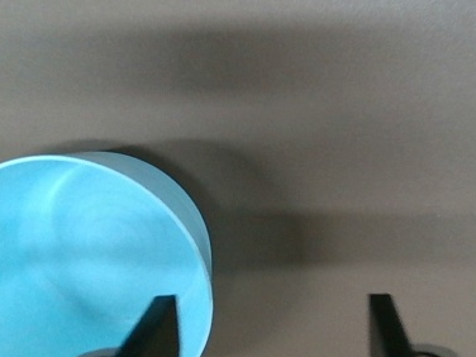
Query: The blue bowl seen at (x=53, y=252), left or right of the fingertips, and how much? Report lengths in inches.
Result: Left: 4.6 inches
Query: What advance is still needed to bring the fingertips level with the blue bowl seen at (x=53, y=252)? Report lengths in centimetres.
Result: 8.3 centimetres
